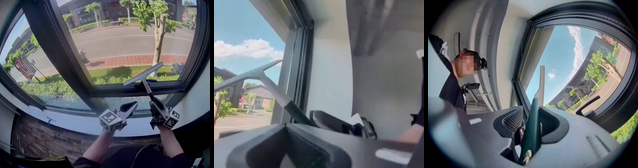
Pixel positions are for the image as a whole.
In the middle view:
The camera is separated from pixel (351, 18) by 95 centimeters.
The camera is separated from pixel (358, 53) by 161 centimeters.
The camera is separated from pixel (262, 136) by 7 centimeters.
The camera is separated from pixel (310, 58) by 65 centimeters.
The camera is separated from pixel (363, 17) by 92 centimeters.
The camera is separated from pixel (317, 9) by 62 centimeters.
